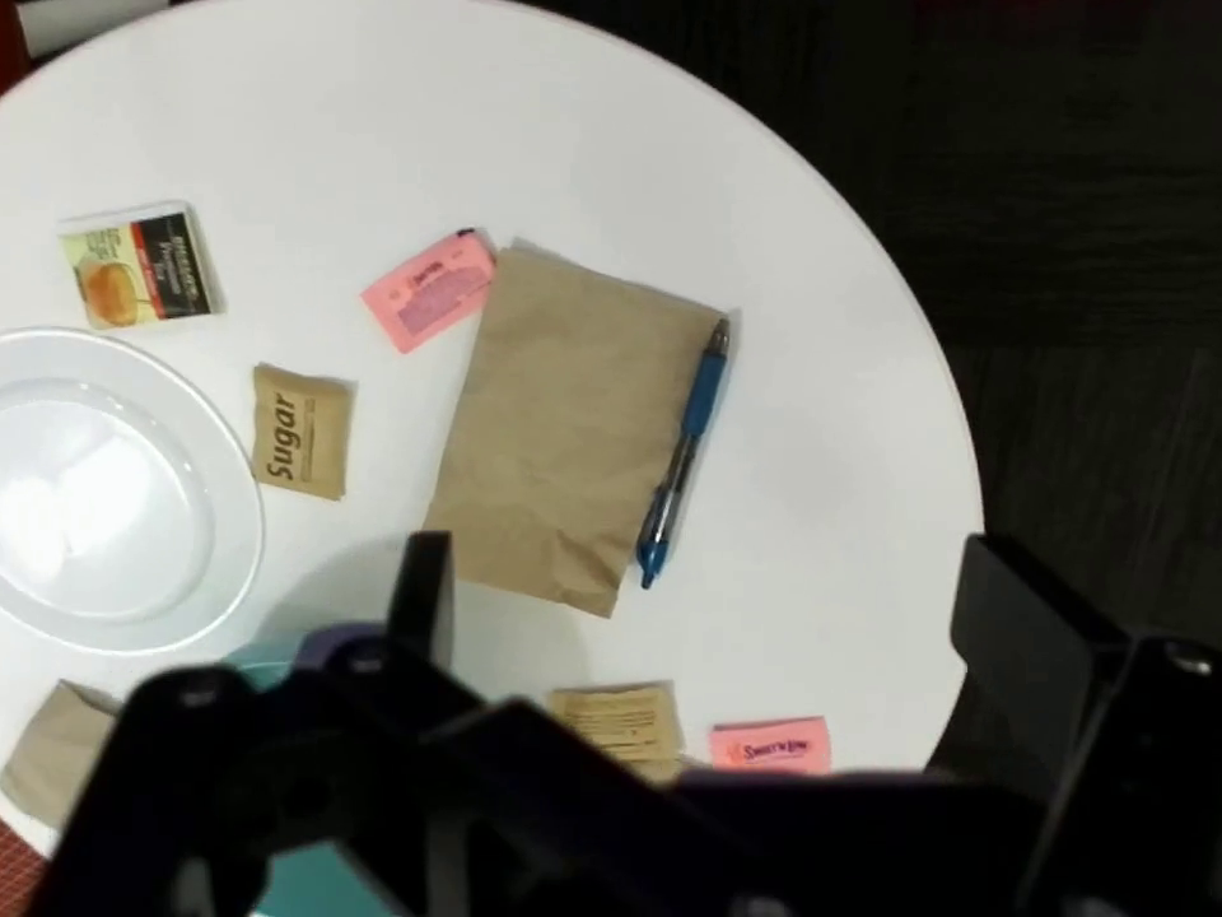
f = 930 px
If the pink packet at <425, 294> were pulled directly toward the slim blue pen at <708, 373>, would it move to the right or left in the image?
right
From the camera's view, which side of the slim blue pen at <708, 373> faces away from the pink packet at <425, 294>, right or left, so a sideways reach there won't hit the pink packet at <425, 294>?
right
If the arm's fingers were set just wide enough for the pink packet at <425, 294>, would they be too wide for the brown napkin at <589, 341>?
no
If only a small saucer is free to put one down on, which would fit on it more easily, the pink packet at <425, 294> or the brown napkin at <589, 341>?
the pink packet
